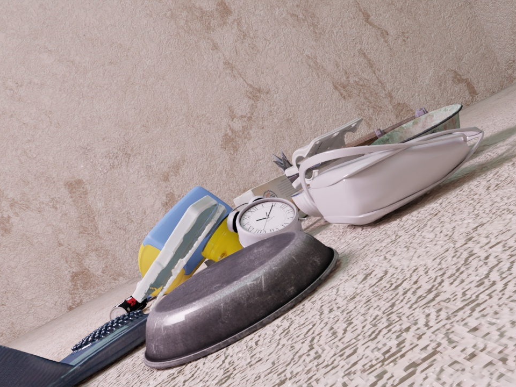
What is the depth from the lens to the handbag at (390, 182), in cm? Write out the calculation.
Edges: (298, 170), (482, 139)
Actual span parallel to the image plane ≈ 23.1 cm
Span in the image = sqrt((482 - 298)^2 + (170 - 139)^2) = 187 px
Focal length ≈ 490 px
Depth = focal length * actual span / span in the image = 490 * 23.1 / 187 = 60.5 cm
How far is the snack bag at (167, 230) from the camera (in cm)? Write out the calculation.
Edges: (143, 275), (220, 198)
Actual span parallel to the image plane ≈ 20.5 cm
Span in the image = sqrt((220 - 143)^2 + (275 - 198)^2) = 109 px
Depth = focal length * actual span / span in the image = 490 * 20.5 / 109 = 92.2 cm
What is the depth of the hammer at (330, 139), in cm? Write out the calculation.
Edges: (286, 177), (422, 108)
Actual span parallel to the image plane ≈ 31.3 cm
Span in the image = sqrt((422 - 286)^2 + (177 - 108)^2) = 153 px
Depth = focal length * actual span / span in the image = 490 * 31.3 / 153 = 100.2 cm
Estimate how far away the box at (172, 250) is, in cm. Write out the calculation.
Edges: (214, 198), (138, 302)
Actual span parallel to the image plane ≈ 19.9 cm
Span in the image = sqrt((214 - 138)^2 + (302 - 198)^2) = 129 px
Depth = focal length * actual span / span in the image = 490 * 19.9 / 129 = 75.6 cm
